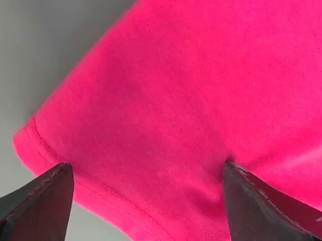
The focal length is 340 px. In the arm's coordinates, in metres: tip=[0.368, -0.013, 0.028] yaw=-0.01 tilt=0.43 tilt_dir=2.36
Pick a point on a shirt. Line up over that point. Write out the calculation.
Shirt: at (253, 74)
Going straight down, the gripper lands at: (151, 160)
Gap right in the image ~ 0.038 m
Gap up in the image ~ 0.045 m
Image right, in the arm's axes = (cos(yaw), sin(yaw)) = (cos(-0.01), sin(-0.01)) = (1.000, -0.010)
Image up, in the arm's axes = (-sin(yaw), cos(yaw)) = (0.010, 1.000)
Move = gap right * image right + gap up * image up = 0.038 * (1.000, -0.010) + 0.045 * (0.010, 1.000) = (0.038, 0.045) m
Target = tip + move = (0.368, -0.013) + (0.038, 0.045) = (0.406, 0.032) m
Length of the move = sqrt(0.038**2 + 0.045**2) = 0.059 m
Already lined up (within 0.02 m)? 0.059 >= 0.02, so no
